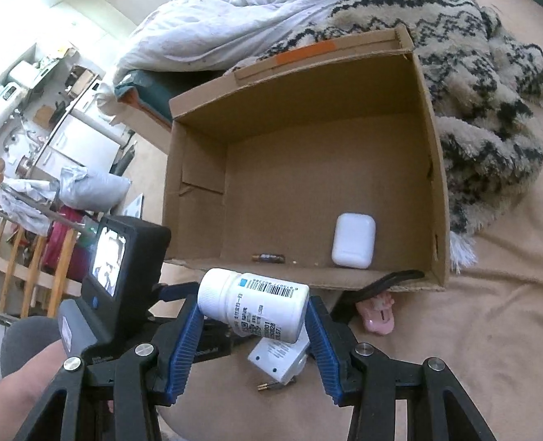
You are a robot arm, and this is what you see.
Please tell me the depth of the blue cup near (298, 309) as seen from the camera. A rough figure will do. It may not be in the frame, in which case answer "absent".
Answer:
absent
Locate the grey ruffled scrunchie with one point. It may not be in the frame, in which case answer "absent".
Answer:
absent
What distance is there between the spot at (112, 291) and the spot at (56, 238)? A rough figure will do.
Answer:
around 77 in
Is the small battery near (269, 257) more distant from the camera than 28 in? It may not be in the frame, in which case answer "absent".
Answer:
no
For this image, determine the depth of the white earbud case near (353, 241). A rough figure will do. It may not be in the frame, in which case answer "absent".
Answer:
around 9 in
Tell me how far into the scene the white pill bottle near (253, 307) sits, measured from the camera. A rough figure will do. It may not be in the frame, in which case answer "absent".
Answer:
around 4 in
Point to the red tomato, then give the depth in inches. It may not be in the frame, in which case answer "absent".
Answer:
absent
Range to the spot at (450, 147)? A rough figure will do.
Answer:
around 7 in
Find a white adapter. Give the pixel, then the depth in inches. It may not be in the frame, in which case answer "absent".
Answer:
(278, 362), 8 in
